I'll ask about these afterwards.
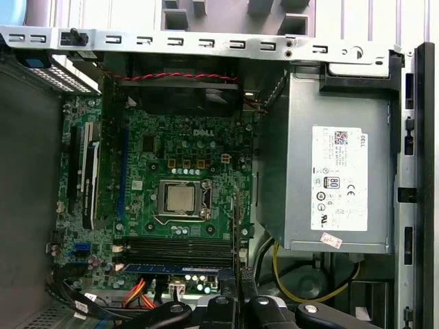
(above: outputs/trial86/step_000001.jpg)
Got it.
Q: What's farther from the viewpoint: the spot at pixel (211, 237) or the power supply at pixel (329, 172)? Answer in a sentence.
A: The spot at pixel (211, 237) is further away.
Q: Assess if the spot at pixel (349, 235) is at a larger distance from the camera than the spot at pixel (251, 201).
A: Nope.
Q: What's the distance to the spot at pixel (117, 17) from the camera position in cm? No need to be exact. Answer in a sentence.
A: It's roughly 37 cm from the lens.
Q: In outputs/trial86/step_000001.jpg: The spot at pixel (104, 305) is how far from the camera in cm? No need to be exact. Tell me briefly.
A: About 29 cm.
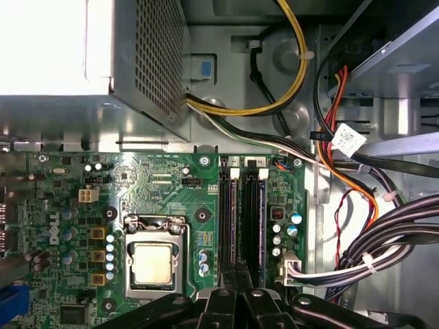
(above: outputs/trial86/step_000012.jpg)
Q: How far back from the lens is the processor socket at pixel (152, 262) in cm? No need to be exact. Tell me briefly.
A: Estimated at 21 cm.
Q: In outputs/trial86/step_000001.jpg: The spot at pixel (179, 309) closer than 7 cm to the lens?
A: Nope.
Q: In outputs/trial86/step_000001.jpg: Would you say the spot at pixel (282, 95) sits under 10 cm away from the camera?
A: Nope.
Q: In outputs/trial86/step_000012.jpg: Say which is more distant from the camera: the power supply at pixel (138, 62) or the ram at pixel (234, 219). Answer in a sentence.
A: The ram, it's more distant.
